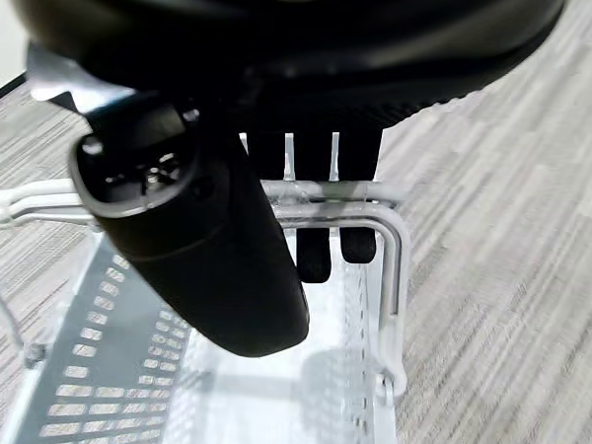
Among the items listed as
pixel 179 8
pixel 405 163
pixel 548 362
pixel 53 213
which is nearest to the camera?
pixel 179 8

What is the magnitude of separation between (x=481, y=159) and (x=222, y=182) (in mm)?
888

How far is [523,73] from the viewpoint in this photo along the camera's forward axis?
91.9cm

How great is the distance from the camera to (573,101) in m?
0.826

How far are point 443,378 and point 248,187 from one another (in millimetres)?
613

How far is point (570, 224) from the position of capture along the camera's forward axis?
64.0 cm

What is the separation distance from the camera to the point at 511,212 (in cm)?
68.3

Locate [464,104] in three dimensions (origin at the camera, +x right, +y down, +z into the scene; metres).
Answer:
(0.498, -0.350, 0.902)

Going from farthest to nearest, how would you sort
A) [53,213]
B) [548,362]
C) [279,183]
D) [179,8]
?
[548,362] > [53,213] > [279,183] > [179,8]

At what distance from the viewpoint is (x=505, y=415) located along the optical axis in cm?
48.6

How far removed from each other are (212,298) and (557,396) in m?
0.664

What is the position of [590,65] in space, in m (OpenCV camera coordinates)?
(0.864, -0.460, 0.882)

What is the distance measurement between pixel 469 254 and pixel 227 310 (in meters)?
0.695

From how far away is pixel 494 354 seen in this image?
53.7cm

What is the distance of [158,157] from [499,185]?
0.851 meters

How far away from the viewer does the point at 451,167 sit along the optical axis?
788 mm

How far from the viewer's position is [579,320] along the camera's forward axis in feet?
1.766

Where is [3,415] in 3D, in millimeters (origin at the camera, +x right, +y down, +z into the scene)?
(-691, 458, 662)

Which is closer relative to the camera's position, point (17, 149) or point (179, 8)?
point (179, 8)

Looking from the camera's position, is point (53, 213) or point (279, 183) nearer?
point (279, 183)

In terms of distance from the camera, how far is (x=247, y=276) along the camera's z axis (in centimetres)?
7.1

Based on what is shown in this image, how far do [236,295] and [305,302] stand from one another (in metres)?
0.028
